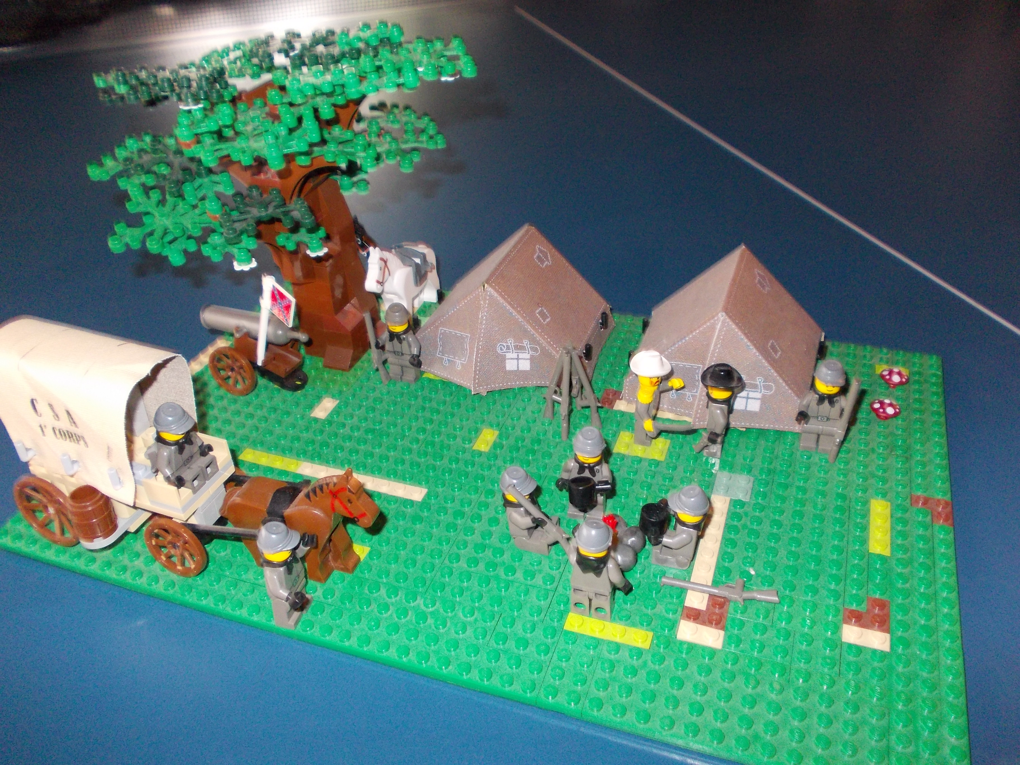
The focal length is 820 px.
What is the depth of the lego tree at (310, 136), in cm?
42.6
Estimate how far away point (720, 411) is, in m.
0.36
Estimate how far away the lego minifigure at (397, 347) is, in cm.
43.1
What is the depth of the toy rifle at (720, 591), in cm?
31.0
